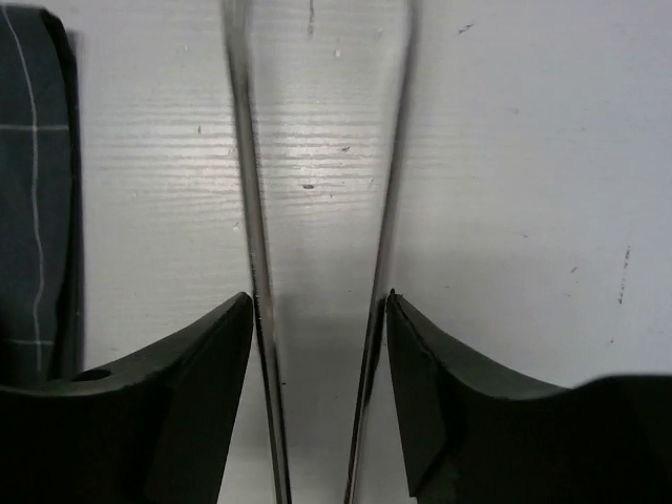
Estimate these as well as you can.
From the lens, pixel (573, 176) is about 6.9 inches away.
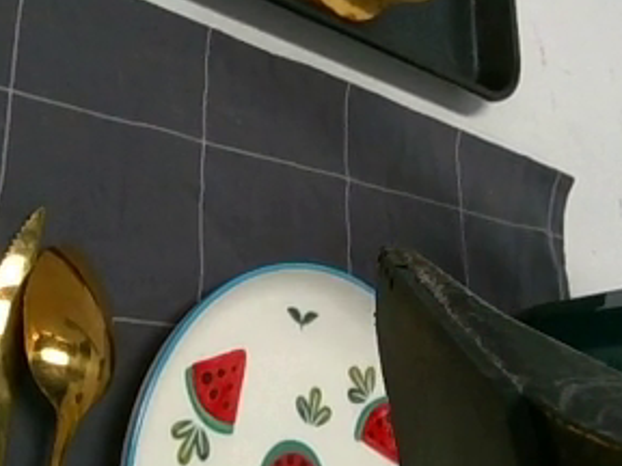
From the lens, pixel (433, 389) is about 4.5 inches away.
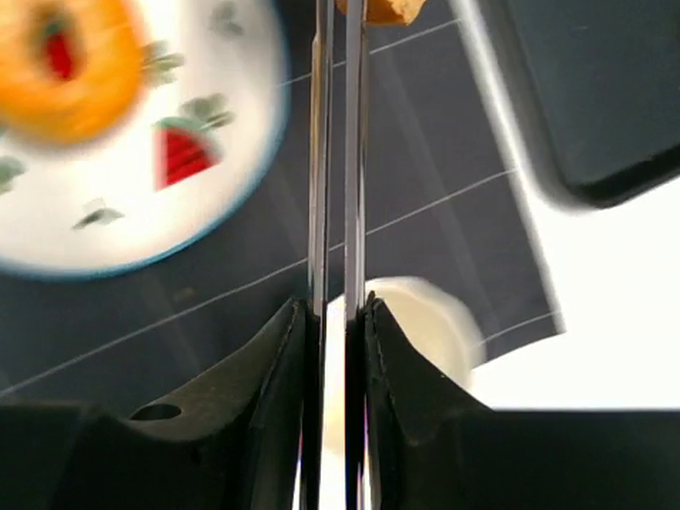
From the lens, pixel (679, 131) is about 15.1 inches away.
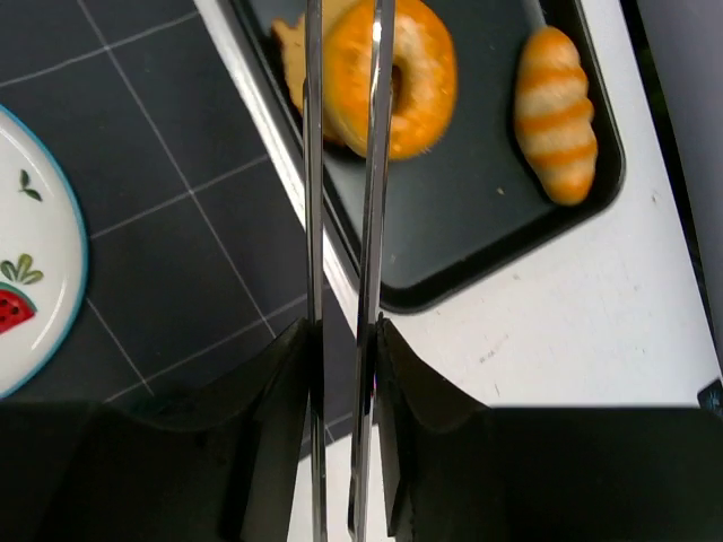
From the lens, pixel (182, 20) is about 10.8 inches away.
